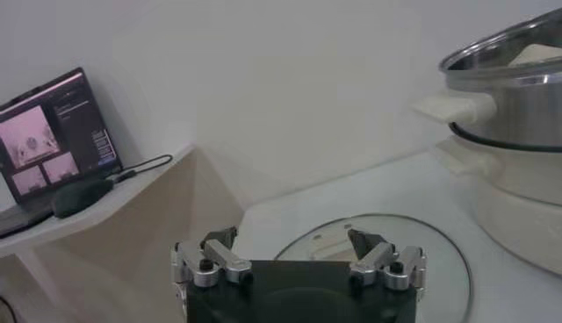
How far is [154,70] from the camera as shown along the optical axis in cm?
65.7

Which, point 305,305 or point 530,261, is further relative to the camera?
point 530,261

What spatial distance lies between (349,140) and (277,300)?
1.786 feet

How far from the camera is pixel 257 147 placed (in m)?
0.68

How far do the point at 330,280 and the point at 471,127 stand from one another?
0.818ft

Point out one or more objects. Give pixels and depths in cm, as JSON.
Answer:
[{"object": "steamer", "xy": [509, 105], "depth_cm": 24.4}, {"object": "cover", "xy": [446, 274], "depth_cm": 33.3}]

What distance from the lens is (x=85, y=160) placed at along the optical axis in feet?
2.31

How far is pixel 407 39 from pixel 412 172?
262mm

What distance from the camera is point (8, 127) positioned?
0.73 m

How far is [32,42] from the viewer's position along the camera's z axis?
2.215 ft

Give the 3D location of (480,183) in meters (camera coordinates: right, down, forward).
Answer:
(0.229, 0.019, 0.329)

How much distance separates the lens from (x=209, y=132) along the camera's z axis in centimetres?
68.8

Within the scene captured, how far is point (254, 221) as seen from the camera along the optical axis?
643 mm

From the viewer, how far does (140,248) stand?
81.8 cm

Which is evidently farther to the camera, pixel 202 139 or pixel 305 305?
pixel 202 139

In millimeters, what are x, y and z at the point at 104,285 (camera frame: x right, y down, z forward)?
(-540, 363, 875)

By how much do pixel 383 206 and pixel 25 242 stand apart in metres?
0.57

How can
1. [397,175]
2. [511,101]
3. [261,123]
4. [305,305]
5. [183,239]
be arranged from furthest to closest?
1. [183,239]
2. [261,123]
3. [397,175]
4. [511,101]
5. [305,305]
